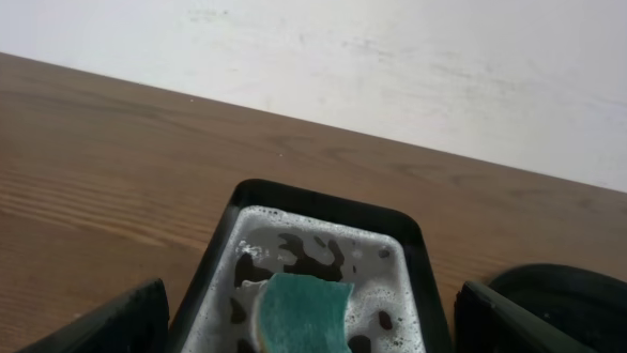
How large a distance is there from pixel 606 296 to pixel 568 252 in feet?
0.271

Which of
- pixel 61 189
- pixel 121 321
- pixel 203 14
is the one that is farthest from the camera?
pixel 203 14

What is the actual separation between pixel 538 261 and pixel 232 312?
1.196ft

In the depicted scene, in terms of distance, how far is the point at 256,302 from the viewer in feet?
0.888

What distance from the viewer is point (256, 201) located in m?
0.353

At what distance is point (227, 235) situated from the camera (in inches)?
12.40

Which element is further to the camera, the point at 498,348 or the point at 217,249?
the point at 217,249

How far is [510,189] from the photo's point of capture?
56.0cm

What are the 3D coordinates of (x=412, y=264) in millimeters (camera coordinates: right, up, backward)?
(97, -86, -340)

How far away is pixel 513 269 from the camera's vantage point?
0.358 metres

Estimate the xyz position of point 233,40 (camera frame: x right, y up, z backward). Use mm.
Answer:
(-123, 210, -533)

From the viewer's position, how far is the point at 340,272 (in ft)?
1.036

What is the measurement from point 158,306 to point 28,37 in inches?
25.71

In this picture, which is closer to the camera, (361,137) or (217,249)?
(217,249)

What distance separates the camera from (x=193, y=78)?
1.862 ft

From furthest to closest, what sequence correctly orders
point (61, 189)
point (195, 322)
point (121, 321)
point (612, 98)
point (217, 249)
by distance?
1. point (612, 98)
2. point (61, 189)
3. point (217, 249)
4. point (195, 322)
5. point (121, 321)

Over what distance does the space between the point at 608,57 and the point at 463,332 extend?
655 millimetres

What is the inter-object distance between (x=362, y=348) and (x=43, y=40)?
2.095 ft

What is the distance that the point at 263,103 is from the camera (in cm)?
58.8

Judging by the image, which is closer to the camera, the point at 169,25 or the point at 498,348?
the point at 498,348

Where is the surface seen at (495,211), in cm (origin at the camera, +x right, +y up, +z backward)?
(25.9, -4.9, -49.2)

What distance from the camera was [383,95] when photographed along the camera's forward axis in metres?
0.578

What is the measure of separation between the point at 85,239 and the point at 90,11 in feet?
1.311
